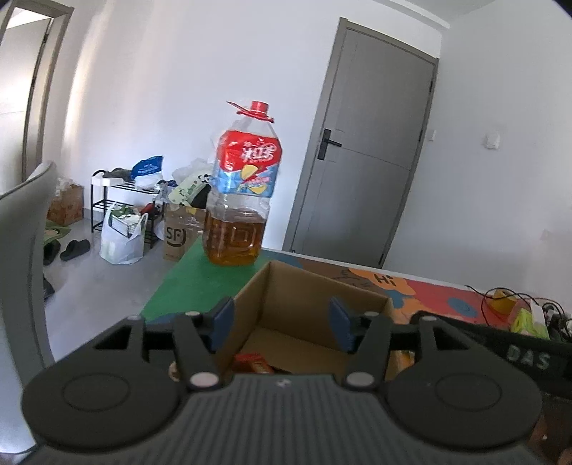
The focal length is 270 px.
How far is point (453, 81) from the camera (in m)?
1.35
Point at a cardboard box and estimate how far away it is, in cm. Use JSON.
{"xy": [66, 207], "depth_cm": 171.2}
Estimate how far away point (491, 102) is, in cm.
99.6
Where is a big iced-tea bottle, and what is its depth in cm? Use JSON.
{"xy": [249, 151], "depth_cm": 40.4}
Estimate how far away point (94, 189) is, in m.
1.78
